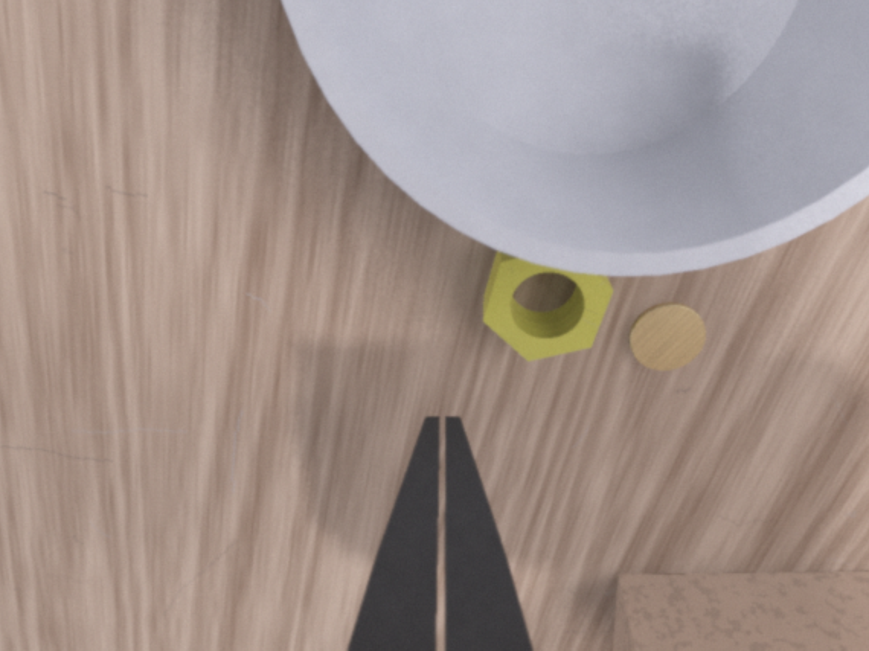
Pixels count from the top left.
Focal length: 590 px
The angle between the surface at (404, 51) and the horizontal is 79 deg.
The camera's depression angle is 62 deg.
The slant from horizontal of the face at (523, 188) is 83 deg.
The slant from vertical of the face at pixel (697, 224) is 3 deg.
